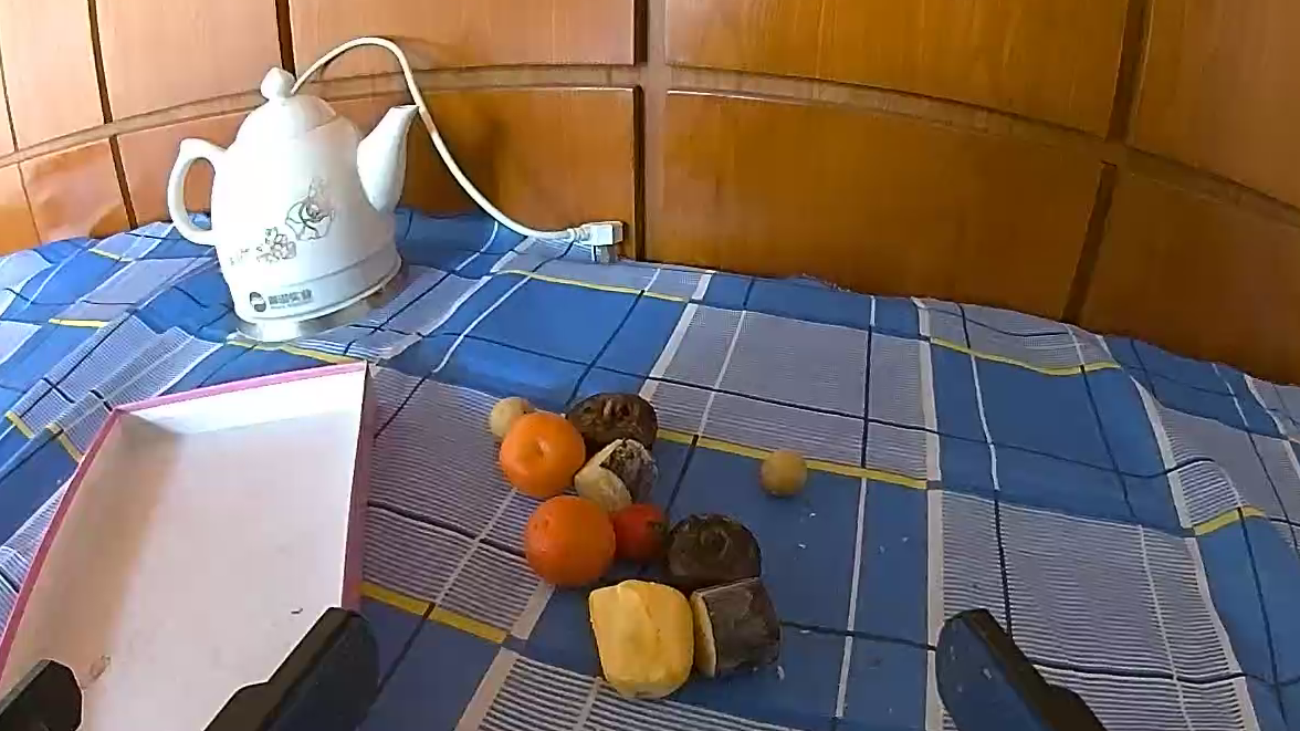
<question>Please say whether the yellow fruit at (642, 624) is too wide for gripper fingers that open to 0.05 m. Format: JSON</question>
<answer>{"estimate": false}</answer>
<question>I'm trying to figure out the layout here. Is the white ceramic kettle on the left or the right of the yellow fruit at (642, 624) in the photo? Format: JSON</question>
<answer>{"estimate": "left"}</answer>
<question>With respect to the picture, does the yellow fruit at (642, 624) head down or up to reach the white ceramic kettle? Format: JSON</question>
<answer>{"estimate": "up"}</answer>
